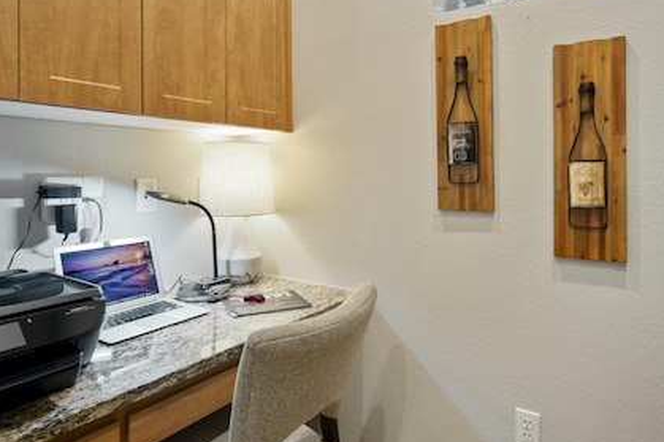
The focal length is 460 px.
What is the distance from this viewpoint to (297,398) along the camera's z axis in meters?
1.06

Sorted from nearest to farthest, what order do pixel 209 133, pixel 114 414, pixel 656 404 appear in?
pixel 114 414 < pixel 656 404 < pixel 209 133

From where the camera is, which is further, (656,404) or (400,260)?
(400,260)

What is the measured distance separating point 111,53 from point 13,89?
0.94 feet

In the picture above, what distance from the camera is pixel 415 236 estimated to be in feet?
5.43

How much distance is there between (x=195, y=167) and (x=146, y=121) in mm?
412

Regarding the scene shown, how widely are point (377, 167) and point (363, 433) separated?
105 centimetres

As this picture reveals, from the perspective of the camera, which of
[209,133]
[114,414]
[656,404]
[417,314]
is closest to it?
[114,414]

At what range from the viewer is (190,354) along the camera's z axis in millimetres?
1228

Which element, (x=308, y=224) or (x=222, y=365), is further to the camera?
(x=308, y=224)

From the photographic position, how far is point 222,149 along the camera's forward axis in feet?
6.07

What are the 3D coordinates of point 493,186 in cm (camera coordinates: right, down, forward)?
(53, -12, 147)

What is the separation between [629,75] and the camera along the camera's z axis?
1223 millimetres

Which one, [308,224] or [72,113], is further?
[308,224]

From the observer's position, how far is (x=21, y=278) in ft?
3.95

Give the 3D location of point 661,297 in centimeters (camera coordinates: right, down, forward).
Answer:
(91, 21, 124)

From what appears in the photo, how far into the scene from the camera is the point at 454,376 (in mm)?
1614

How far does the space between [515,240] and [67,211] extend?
146 cm

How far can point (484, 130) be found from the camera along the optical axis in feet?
4.78

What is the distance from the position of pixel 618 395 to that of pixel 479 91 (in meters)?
1.00

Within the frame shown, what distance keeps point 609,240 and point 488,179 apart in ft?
1.26

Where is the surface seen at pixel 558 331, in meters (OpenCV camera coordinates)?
(0.70, 0.34, 1.40)

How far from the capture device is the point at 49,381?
971 millimetres
